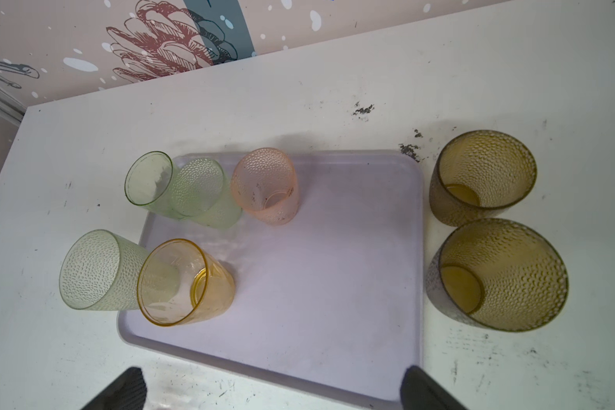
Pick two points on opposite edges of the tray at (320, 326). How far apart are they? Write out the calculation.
Actual span ≈ 27.8 cm
Edges: (259, 378), (321, 152)
Span in the image = √((321 - 259)² + (378 - 152)²) = 234 px
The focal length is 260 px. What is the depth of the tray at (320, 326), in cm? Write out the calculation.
Depth = focal length × actual span / span in the image = 260 × 27.8 / 234 = 30.9 cm
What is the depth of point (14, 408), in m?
0.386
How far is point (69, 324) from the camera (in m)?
0.405
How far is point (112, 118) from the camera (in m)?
0.528
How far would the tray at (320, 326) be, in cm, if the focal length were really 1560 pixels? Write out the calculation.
Depth = focal length × actual span / span in the image = 1560 × 27.8 / 234 = 185.3 cm
